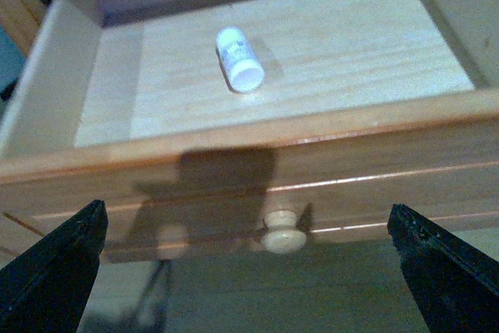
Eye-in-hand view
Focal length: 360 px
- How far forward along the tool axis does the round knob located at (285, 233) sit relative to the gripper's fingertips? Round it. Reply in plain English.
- The approach-axis offset between the TCP and the round knob located at (285, 233) is 0.06 metres.
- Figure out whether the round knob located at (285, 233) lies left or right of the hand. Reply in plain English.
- To reach the round knob located at (285, 233), the hand has to go right.
